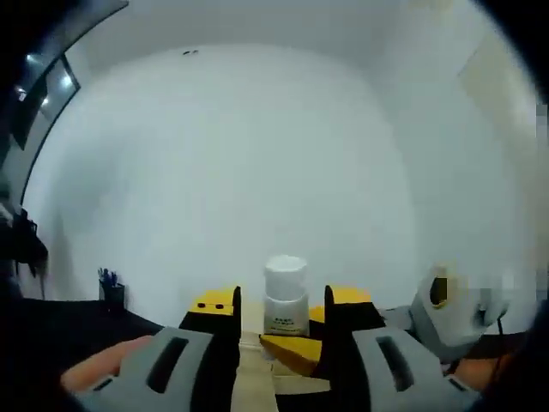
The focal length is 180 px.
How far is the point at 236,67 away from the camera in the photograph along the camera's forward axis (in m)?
0.812

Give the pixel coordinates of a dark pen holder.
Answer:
(110, 290)

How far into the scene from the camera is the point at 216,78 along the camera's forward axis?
0.761 meters

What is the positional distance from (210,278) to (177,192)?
0.296 m

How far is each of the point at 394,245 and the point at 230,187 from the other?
0.616m

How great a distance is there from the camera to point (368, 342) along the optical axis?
0.044 meters

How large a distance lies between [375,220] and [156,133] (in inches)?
37.17

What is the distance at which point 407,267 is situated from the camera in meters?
0.543

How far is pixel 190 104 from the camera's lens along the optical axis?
67.9 cm

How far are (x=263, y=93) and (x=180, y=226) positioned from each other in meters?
0.681

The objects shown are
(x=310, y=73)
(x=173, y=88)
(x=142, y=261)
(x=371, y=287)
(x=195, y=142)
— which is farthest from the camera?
(x=310, y=73)

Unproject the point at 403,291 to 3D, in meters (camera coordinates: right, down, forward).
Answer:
(0.476, 0.323, 0.512)

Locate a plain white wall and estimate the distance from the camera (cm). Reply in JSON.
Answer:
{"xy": [274, 154], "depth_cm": 61.8}

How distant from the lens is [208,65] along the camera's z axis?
80.9cm

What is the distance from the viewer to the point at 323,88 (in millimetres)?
809

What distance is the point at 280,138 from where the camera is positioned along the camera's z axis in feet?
2.124

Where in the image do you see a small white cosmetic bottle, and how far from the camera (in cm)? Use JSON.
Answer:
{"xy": [285, 296], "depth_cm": 10.5}

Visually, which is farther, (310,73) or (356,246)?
(310,73)

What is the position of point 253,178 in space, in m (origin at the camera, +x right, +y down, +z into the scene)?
(-0.080, -0.091, 0.580)

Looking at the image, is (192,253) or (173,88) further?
(173,88)
